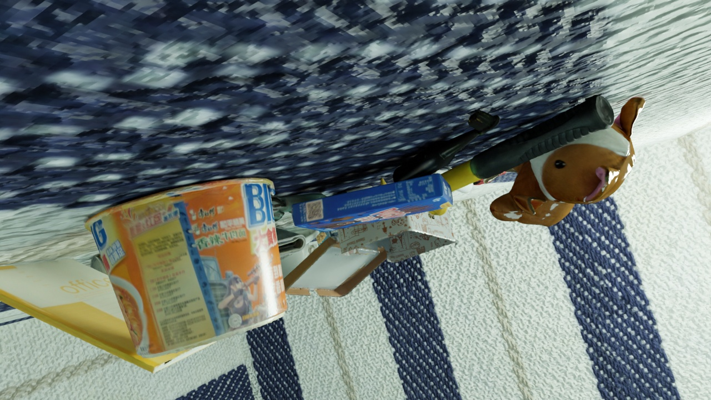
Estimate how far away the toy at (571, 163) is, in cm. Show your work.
Opposite edges: (490, 205), (637, 117)
Physical span ≈ 20.4 cm
Span in pixels = sqrt((637 - 490)^2 + (205 - 117)^2) = 171 px
Focal length ≈ 510 px
Depth = focal length * physical span / span in pixels = 510 * 20.4 / 171 = 60.8 cm
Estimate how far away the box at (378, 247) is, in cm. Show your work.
Opposite edges: (286, 291), (449, 213)
Physical span ≈ 30.0 cm
Span in pixels = sqrt((449 - 286)^2 + (291 - 213)^2) = 181 px
Depth = focal length * physical span / span in pixels = 510 * 30.0 / 181 = 84.5 cm
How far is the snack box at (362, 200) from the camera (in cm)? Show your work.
Opposite edges: (293, 221), (450, 189)
Physical span ≈ 17.1 cm
Span in pixels = sqrt((450 - 293)^2 + (221 - 189)^2) = 160 px
Depth = focal length * physical span / span in pixels = 510 * 17.1 / 160 = 54.5 cm
